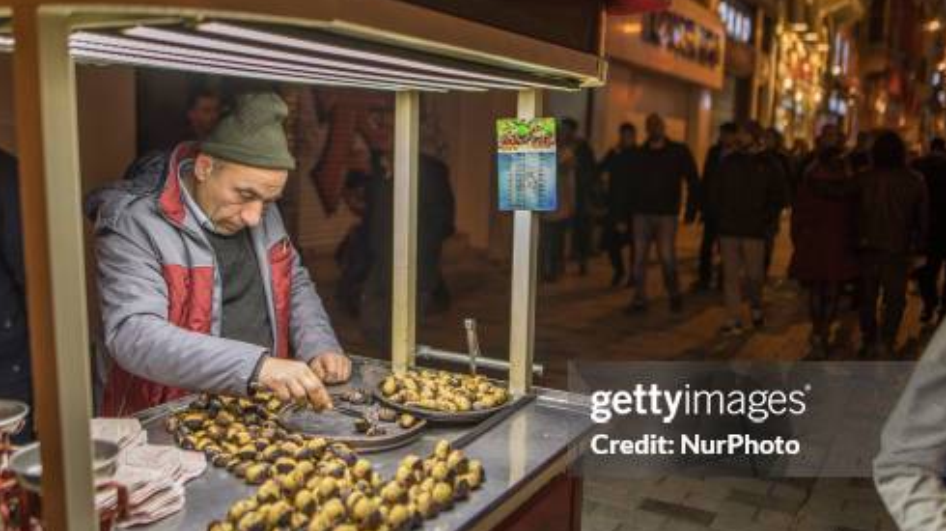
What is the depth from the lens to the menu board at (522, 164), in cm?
275.0
